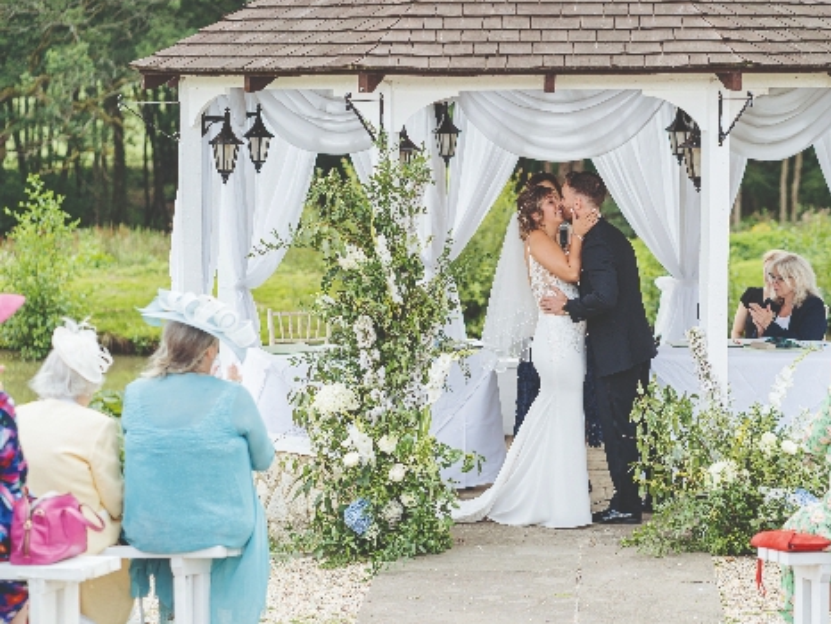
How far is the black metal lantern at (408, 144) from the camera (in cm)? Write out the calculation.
Edges: (405, 126), (405, 164)
Actual span: about 25.0 cm
Span in the image = 164 - 126 = 38 px
Focal length: about 1750 px
Distance from the camera = focal length * actual span / span in the image = 1750 * 25.0 / 38 = 1151.3 cm
